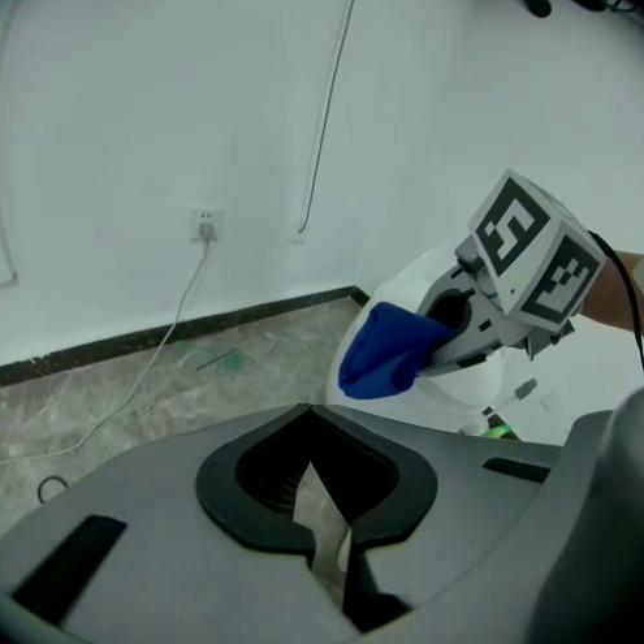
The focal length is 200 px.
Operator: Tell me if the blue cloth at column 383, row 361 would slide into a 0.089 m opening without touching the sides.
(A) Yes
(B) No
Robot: A
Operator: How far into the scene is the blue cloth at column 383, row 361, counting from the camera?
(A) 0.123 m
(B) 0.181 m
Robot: B
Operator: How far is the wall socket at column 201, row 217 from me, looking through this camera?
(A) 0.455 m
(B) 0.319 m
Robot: A
